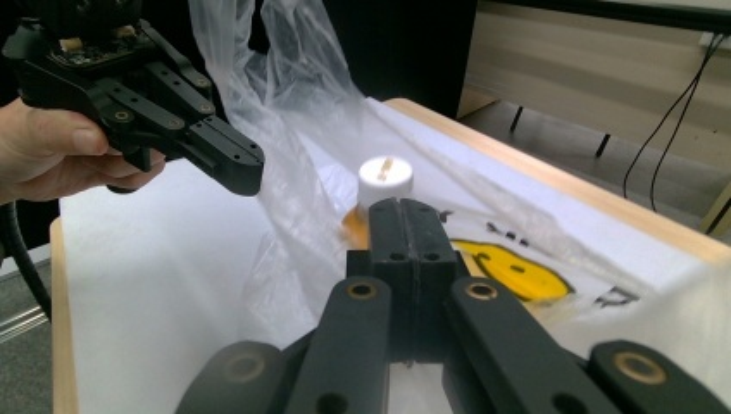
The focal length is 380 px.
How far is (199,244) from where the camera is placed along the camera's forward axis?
0.410 metres

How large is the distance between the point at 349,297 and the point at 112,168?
8.79 inches

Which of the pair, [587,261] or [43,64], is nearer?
[43,64]

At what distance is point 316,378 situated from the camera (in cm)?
4.9

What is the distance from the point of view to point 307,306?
338 mm

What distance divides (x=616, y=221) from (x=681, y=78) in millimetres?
1138

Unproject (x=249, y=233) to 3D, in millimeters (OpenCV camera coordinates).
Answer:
(-130, 30, 419)

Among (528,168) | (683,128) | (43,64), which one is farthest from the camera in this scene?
(683,128)

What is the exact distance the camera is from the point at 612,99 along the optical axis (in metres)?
1.368

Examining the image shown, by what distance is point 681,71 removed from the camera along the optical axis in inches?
46.18

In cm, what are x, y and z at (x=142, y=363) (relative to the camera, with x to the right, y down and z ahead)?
(-18.0, 12.7, 30.1)

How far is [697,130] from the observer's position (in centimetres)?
120.6

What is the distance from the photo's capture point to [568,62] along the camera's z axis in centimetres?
144.0

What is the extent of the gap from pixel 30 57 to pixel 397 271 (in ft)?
0.665

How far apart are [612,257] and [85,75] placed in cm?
44.0

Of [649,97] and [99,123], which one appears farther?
[649,97]

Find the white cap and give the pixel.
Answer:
(385, 180)

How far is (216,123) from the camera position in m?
0.188
